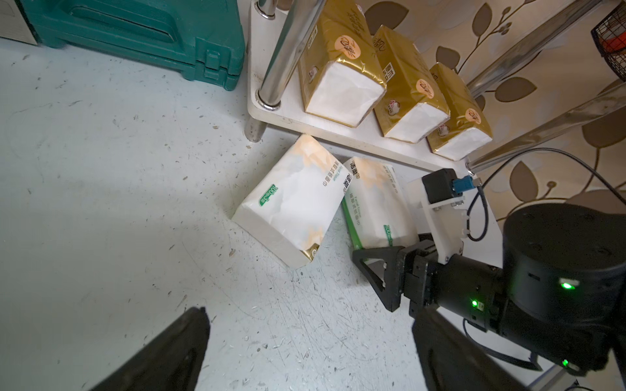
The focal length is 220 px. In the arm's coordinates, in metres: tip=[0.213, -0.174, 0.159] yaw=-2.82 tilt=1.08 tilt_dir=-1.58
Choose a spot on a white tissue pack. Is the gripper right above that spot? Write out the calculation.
White tissue pack: pixel (376, 199)
Where the gripper would land: (230, 323)
Gap right in the picture ≈ 0.153 m
Gap up in the picture ≈ 0.137 m
Picture right, in the arm's axes = (cos(yaw), sin(yaw)) = (cos(-2.82), sin(-2.82)) = (-0.949, -0.316)
Picture up, in the arm's axes = (-sin(yaw), cos(yaw)) = (0.316, -0.949)
Move = gap right · picture right + gap up · picture up = 0.153 · (-0.949, -0.316) + 0.137 · (0.316, -0.949) = (-0.102, -0.178) m
Target = tip + move = (0.213, -0.174) + (-0.102, -0.178) = (0.111, -0.352) m
Length of the move = √((-0.102)² + (-0.178)²) = 0.205 m
Lined up (within 0.02 m)? 0.205 ≥ 0.02, so no
